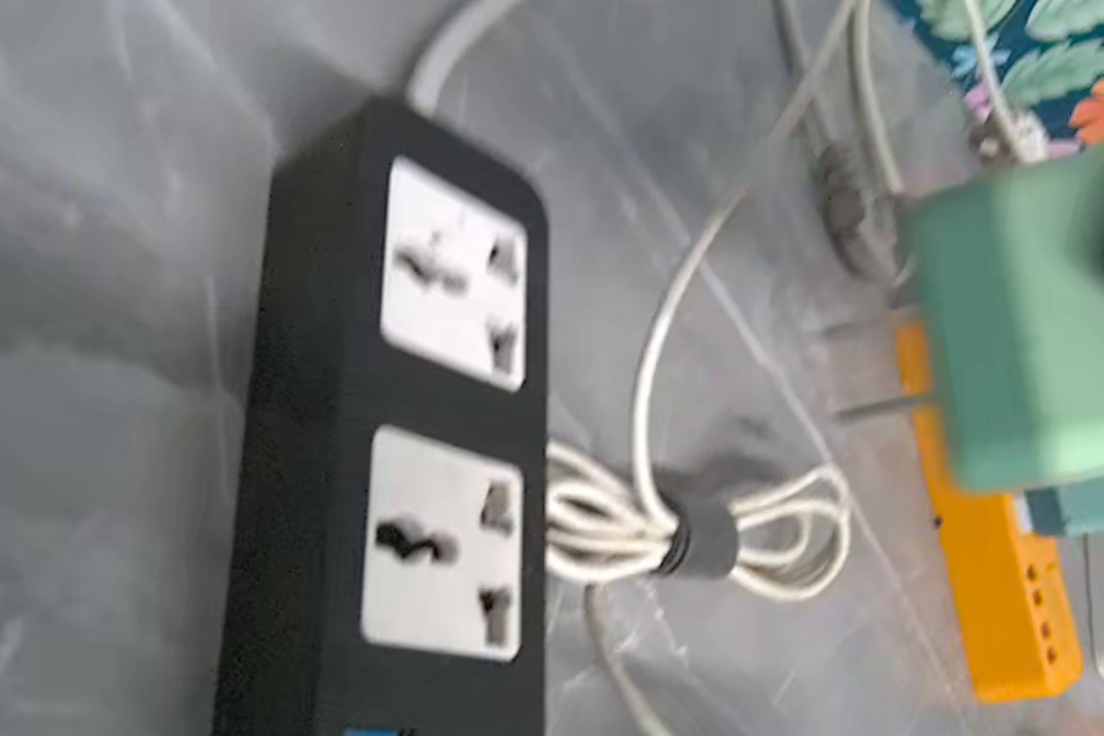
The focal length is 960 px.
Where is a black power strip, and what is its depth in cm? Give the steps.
Location: (384, 399)
Opposite edges: (228, 588), (546, 621)
Size in the image = √((546 - 228)² + (621 - 588)²) = 320 px
True size ≈ 5.5 cm
Distance from the camera = focal length · true size / size in the image = 960 · 5.5 / 320 = 16.5 cm
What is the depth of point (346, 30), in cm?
21.4
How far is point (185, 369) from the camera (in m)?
0.169
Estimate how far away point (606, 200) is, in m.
0.275
